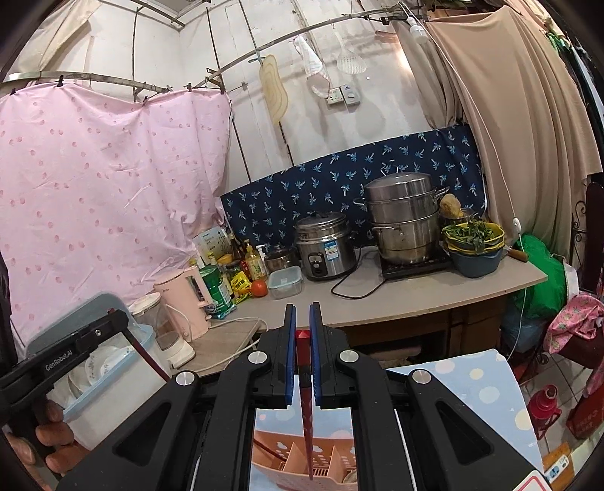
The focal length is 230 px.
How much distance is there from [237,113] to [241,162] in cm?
32.2

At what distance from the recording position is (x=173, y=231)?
0.971 metres

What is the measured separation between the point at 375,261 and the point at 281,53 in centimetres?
131.8

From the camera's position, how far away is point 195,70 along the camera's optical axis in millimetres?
1032

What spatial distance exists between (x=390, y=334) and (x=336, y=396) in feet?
2.701

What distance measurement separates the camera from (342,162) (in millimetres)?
1079

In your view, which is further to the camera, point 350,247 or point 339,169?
point 339,169

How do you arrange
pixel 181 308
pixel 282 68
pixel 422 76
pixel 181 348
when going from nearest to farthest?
pixel 181 348, pixel 181 308, pixel 422 76, pixel 282 68

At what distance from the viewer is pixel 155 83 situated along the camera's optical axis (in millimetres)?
883

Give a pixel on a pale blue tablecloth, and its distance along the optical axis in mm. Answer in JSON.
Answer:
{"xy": [476, 393], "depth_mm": 314}

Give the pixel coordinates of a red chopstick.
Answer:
[306,408]

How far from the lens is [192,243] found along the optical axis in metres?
1.132

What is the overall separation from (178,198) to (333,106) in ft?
3.098

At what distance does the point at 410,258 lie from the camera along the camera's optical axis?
81.0 cm

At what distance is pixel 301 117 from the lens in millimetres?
1149

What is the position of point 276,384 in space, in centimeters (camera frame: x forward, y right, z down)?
(6.6, -0.9, 4.1)

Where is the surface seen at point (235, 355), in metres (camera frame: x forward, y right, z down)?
(0.618, -0.200, 0.298)

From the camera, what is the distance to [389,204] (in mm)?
769

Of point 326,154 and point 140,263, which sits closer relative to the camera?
point 140,263
